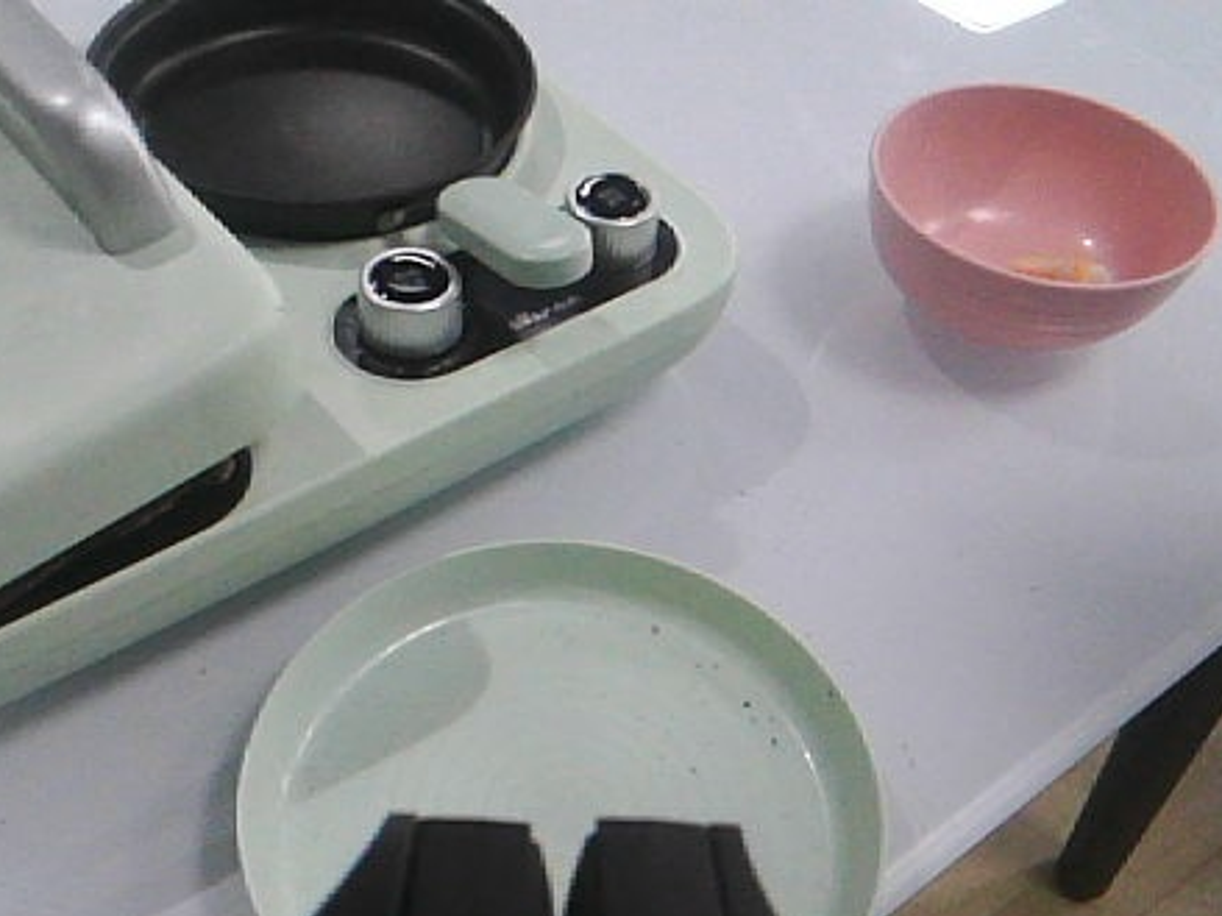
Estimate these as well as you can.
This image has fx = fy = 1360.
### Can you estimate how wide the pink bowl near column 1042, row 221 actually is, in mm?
134

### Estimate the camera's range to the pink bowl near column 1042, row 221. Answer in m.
0.581

